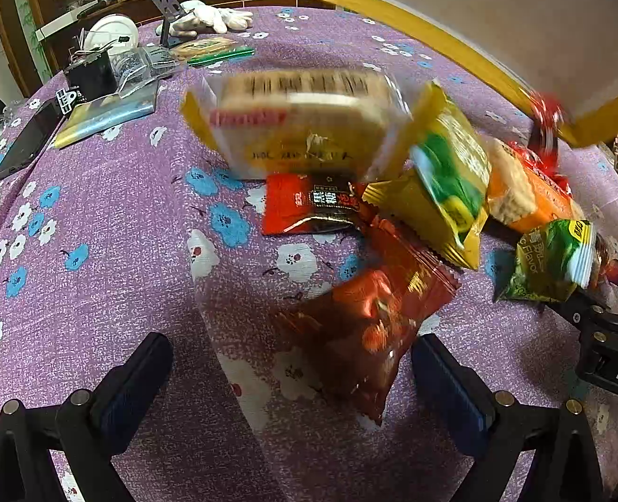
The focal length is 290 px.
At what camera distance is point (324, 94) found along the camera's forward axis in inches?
3.98

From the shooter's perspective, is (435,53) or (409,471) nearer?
(409,471)

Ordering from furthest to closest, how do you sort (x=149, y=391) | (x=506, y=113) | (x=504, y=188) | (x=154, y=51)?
(x=506, y=113), (x=154, y=51), (x=504, y=188), (x=149, y=391)

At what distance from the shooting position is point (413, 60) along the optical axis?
308mm

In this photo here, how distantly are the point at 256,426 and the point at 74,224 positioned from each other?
15.9cm

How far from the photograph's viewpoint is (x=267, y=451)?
0.086 m

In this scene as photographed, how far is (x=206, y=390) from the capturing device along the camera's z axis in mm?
98

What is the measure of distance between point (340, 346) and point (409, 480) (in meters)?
0.065

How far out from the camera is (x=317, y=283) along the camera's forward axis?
0.399 feet

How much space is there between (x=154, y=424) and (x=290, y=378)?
0.058 meters

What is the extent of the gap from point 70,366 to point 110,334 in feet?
0.094

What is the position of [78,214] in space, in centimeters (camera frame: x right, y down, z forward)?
(-14.7, -2.4, 14.2)

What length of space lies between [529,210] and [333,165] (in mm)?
108

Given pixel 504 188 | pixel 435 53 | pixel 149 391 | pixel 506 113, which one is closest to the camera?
pixel 149 391

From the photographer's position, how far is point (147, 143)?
0.583 feet

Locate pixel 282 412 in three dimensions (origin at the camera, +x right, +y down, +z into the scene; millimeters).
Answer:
(-9, 58, 92)

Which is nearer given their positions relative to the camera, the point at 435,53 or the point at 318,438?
the point at 318,438

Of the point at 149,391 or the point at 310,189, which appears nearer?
the point at 149,391

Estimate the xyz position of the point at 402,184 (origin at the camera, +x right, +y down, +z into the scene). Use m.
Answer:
(0.038, -0.027, 0.110)

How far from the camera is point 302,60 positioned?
26.8 centimetres

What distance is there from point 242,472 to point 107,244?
0.131m

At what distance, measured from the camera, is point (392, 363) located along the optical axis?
0.275ft

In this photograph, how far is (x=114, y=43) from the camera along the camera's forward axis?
0.205 meters
